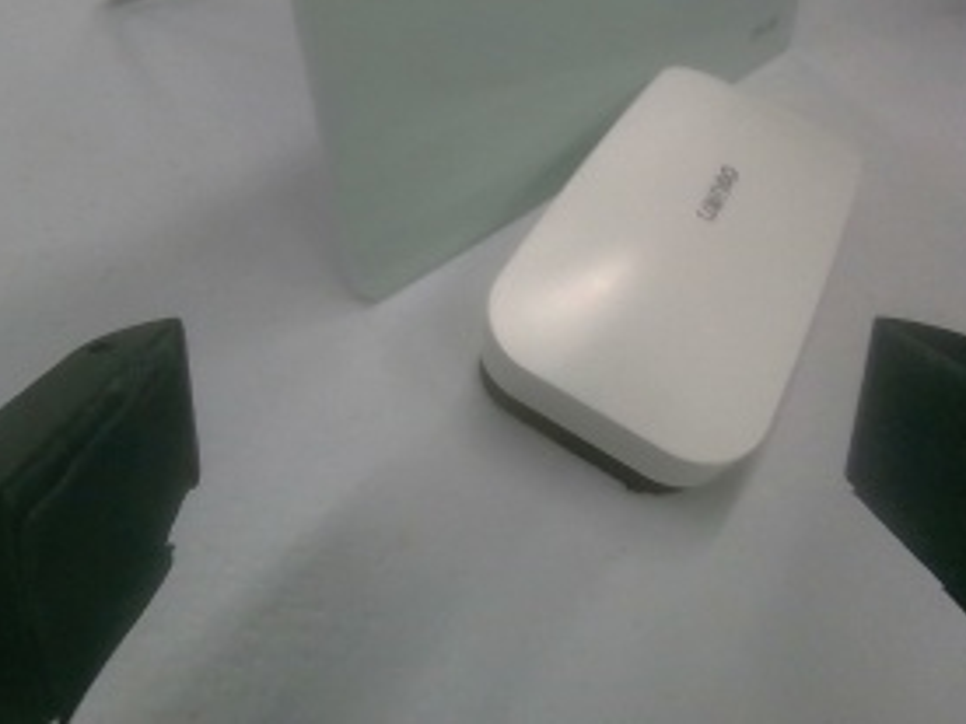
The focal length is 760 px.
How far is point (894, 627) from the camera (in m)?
0.155
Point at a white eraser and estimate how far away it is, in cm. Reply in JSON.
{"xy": [680, 267], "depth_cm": 17.0}
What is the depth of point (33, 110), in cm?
20.8
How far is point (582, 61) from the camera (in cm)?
20.5
